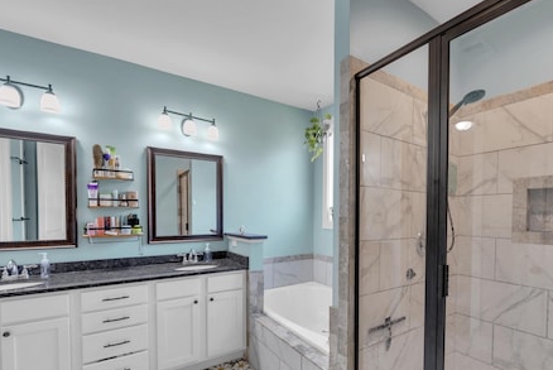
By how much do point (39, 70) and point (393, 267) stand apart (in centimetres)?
305

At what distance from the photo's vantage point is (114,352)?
7.37 feet

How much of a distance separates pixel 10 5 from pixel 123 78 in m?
0.77

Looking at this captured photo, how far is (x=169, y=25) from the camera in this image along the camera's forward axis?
93.2 inches

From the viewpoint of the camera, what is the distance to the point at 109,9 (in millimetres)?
2251

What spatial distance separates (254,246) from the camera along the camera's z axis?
109 inches

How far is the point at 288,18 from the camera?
84.5 inches

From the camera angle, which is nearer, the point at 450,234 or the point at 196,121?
the point at 450,234

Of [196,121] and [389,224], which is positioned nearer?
[389,224]

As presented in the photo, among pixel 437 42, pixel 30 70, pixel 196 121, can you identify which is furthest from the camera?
pixel 196 121

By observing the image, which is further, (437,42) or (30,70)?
(30,70)

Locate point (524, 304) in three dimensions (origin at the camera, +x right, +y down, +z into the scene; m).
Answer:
(1.52, 0.73, 1.48)

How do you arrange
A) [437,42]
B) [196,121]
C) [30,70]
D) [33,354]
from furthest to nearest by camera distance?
1. [196,121]
2. [30,70]
3. [33,354]
4. [437,42]

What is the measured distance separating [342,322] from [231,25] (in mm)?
2171

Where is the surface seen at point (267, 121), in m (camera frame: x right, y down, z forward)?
(-0.06, -0.72, 3.59)

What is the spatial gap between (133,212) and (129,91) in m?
1.10

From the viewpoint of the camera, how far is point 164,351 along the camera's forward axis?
7.83 feet

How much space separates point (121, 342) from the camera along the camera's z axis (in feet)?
7.46

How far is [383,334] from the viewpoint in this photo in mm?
1513

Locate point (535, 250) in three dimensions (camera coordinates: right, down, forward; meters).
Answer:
(1.55, 0.39, 1.47)

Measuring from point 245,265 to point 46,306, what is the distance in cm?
140

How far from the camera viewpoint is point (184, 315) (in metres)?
2.48

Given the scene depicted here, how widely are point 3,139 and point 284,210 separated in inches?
97.9
